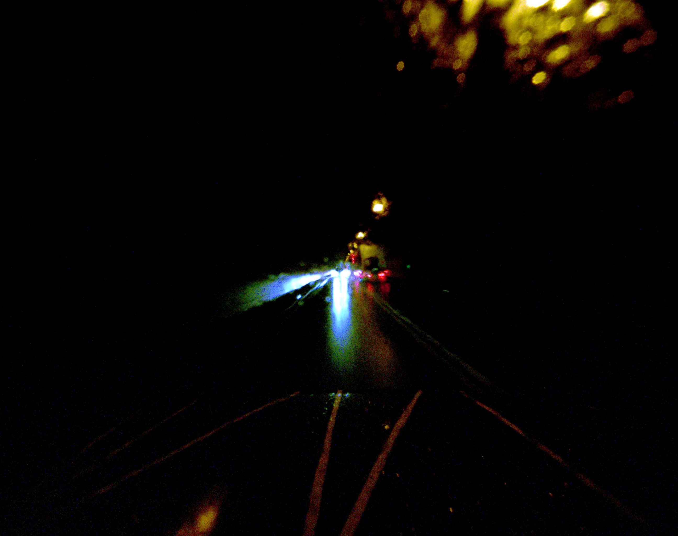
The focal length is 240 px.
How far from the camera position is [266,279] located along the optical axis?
11459 millimetres

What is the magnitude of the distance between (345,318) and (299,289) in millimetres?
10662

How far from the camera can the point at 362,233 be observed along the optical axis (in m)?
21.1

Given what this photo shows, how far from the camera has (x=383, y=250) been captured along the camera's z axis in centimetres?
2107

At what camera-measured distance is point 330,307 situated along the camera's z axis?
34.1 feet

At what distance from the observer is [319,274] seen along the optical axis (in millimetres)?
35480

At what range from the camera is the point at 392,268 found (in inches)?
836

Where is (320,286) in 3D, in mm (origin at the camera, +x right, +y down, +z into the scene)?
(-1910, 1502, 22555)

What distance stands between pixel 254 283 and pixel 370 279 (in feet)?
42.3

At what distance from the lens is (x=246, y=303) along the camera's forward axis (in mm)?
8596

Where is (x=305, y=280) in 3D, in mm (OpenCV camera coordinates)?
(-3283, 935, 22200)

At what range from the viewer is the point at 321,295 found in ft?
49.1

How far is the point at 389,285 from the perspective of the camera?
20.3m

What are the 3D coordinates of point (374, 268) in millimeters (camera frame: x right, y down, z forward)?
(2880, -177, 19976)
